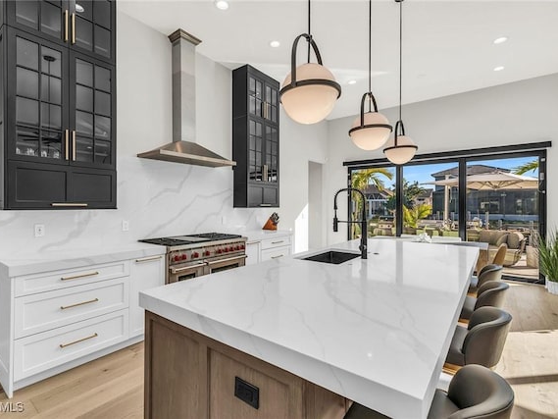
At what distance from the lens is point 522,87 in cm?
496

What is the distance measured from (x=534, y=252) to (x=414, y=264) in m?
4.43

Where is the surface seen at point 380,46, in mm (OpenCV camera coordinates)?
(1243, -1992, 3743)

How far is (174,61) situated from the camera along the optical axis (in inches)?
138

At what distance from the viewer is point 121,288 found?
251 centimetres

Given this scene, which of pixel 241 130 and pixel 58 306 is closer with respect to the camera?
pixel 58 306

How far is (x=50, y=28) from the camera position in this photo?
7.40 ft

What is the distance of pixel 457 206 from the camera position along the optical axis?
5.63 m

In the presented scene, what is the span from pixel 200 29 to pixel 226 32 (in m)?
0.28

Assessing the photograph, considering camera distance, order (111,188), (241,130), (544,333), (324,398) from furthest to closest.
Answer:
1. (241,130)
2. (544,333)
3. (111,188)
4. (324,398)

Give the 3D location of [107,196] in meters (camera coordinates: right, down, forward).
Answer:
(-1.52, -0.11, 2.63)

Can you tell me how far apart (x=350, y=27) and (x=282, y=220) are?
3184 millimetres

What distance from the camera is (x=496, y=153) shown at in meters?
5.14

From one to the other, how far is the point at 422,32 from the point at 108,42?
3.26m

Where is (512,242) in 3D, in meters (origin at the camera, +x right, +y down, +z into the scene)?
(3.95, 0.57, 5.26)

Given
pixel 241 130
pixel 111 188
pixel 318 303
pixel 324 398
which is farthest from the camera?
pixel 241 130

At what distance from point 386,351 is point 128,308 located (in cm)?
241

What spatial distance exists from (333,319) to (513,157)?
5613 millimetres

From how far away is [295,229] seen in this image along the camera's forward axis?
5845 millimetres

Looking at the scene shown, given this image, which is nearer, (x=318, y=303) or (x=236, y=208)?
(x=318, y=303)

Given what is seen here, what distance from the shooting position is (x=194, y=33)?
3.43 m

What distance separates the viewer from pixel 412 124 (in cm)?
597

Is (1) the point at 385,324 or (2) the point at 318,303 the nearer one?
(1) the point at 385,324
